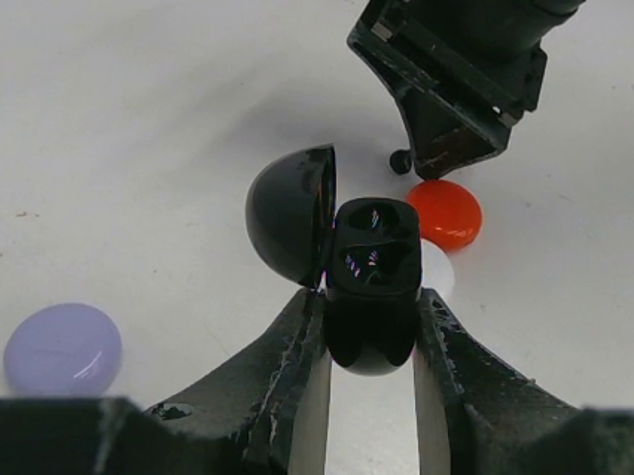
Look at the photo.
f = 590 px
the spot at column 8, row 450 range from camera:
3.5 cm
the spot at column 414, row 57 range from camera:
28.4 cm
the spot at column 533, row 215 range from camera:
37.6 cm
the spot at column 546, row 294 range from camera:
33.9 cm
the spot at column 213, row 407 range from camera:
7.6 cm
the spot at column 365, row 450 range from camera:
27.5 cm
